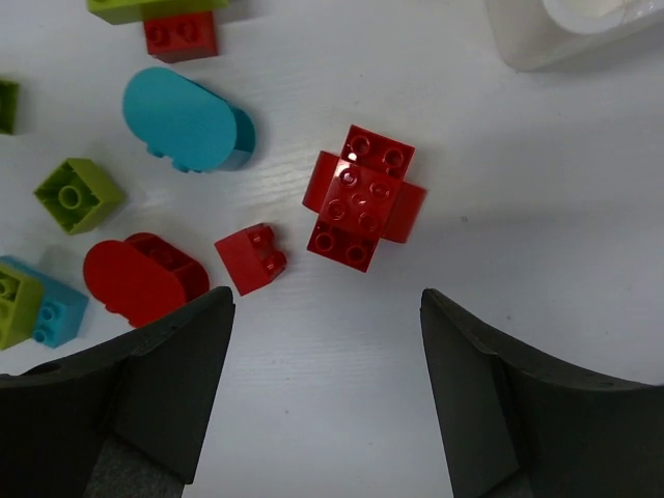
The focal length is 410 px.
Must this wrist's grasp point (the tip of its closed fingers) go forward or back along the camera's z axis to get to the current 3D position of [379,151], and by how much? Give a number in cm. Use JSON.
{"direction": "forward", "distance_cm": 3.9}

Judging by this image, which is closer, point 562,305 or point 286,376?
point 562,305

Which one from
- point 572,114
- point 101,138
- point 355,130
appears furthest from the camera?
point 101,138

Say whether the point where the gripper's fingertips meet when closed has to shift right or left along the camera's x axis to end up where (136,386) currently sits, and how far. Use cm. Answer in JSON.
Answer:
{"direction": "left", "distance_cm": 3.6}

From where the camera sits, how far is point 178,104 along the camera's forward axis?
0.201m

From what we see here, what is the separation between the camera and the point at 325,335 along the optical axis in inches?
9.64

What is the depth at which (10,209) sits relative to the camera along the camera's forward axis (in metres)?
0.256

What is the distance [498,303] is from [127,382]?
200mm

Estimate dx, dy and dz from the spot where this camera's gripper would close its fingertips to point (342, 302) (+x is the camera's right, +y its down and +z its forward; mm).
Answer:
(7, 14, 91)

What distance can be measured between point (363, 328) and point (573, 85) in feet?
0.564

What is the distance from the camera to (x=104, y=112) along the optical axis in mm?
238

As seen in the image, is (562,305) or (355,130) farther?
(562,305)

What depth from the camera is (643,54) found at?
0.658 feet

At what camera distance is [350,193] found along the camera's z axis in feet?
0.627

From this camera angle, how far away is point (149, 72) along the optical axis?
20.0cm

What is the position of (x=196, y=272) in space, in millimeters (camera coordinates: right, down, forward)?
(-85, 15, 238)

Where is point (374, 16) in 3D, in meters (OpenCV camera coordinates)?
(0.017, -0.121, 0.212)

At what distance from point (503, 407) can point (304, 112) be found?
0.621ft

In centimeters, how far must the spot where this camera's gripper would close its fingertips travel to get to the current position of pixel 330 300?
9.3

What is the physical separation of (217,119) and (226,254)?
0.224 feet

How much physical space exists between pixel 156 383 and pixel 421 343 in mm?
175

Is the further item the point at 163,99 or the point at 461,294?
the point at 461,294

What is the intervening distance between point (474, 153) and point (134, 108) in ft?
0.583

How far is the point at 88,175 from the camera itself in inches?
8.89

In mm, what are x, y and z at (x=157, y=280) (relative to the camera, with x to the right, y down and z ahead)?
(-99, 19, 218)

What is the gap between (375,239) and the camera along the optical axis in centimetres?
19.4

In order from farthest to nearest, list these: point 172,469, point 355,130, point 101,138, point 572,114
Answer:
point 101,138 > point 572,114 > point 355,130 > point 172,469
